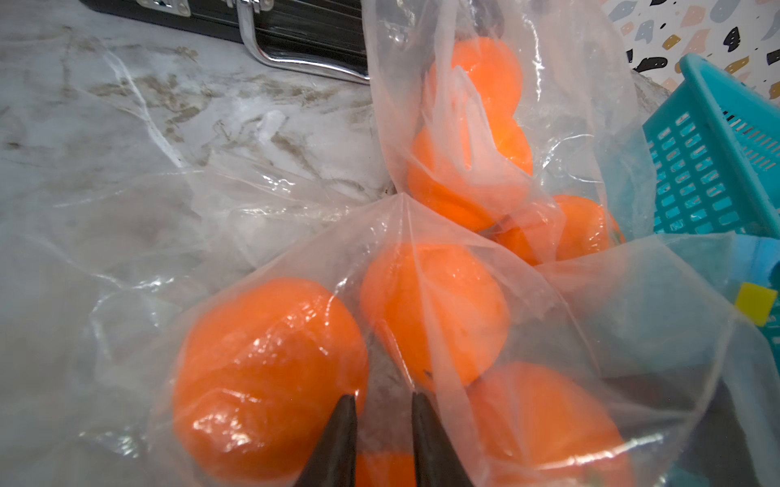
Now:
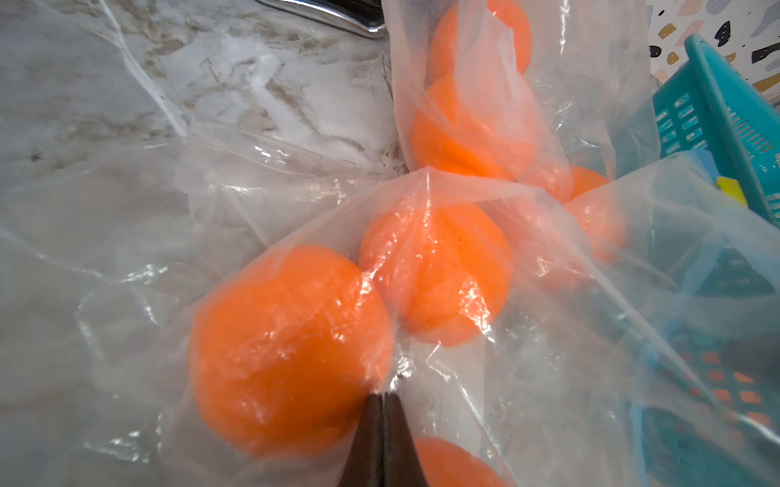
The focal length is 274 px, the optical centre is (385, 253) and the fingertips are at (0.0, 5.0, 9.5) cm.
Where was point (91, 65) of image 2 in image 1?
[121, 138]
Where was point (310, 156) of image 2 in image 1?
[313, 186]
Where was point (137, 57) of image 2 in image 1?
[159, 127]
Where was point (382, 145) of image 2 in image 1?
[381, 184]
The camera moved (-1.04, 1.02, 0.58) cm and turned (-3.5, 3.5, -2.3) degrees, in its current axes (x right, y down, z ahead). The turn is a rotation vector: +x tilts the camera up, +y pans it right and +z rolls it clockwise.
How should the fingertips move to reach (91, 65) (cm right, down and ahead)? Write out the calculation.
In image 1: (121, 138)
Lens distortion: small, but non-square pixels can throw off triangulation
Depth by eye: about 13.0 cm
Right of the camera: about -13.9 cm
Down from the camera: about -8.4 cm
Offset = (right, down, depth) - fingertips = (-13.9, -8.4, 13.0) - (0.0, 5.0, 9.5) = (-13.9, -13.4, 3.5) cm
Between the fingers? no
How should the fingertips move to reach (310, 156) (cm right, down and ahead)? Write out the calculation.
In image 1: (313, 186)
Lens distortion: small, but non-square pixels can throw off triangulation
Depth by eye: about 16.2 cm
Right of the camera: about -4.5 cm
Down from the camera: about -5.4 cm
Offset = (right, down, depth) - fingertips = (-4.5, -5.4, 16.2) - (0.0, 5.0, 9.5) = (-4.5, -10.4, 6.7) cm
Between the fingers? no
